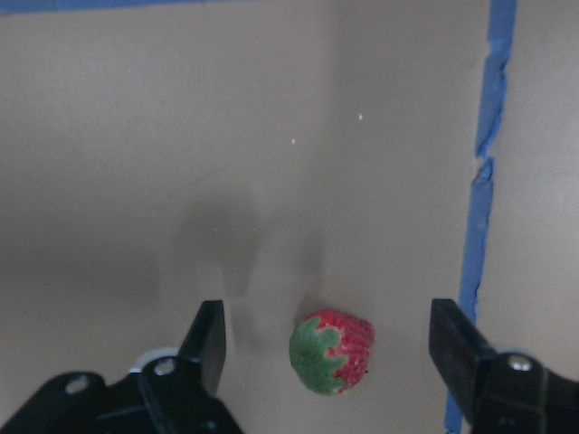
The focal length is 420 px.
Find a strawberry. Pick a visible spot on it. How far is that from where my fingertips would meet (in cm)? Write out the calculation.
Where the fingertips would meet: pixel (327, 318), depth ~ 15.9 cm
Strawberry: pixel (330, 343), depth ~ 15.3 cm
Forward = object depth - fingertip depth = 15.3 - 15.9 = -0.6 cm
Right of the fingertips ~ 0.1 cm
Down from the fingertips ~ 0.7 cm
Distance = sqrt(forward**2 + right**2 + down**2) = sqrt((-0.6)**2 + 0.1**2 + 0.7**2) = 0.9 cm
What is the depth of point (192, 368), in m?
0.111
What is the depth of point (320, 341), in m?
0.154
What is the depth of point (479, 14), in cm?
14.3
